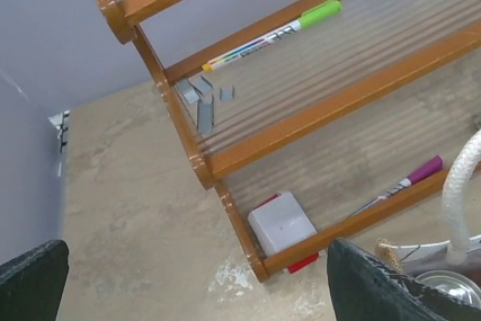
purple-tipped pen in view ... Yes.
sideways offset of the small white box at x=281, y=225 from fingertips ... 7.4 cm to the right.
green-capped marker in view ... Yes.
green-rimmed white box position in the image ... Not in this picture.
